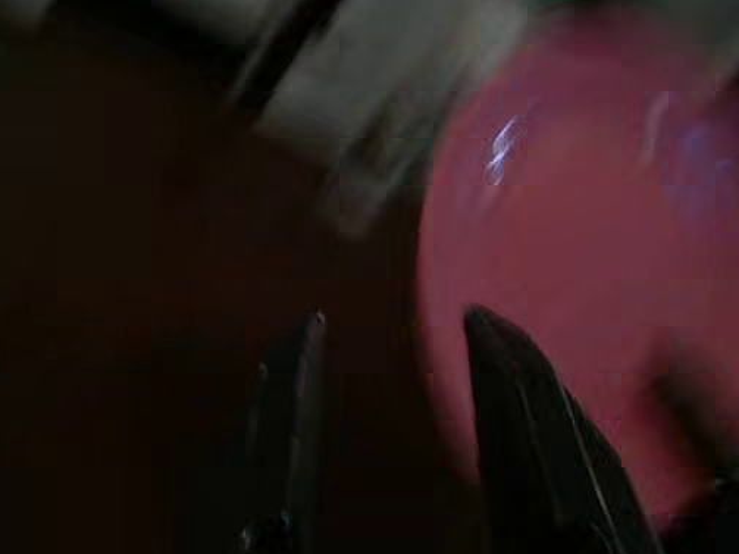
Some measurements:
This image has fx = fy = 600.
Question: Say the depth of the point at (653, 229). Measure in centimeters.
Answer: I'd estimate 26.6 centimeters.

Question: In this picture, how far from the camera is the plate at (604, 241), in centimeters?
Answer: It's roughly 25.6 centimeters from the lens.

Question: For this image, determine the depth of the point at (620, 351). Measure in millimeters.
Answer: Maybe 257 millimeters.

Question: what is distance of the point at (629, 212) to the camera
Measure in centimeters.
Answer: It's about 26.2 centimeters away.

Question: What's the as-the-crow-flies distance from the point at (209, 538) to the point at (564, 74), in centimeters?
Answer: approx 22.7 centimeters

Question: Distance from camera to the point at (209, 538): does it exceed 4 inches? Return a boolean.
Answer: False

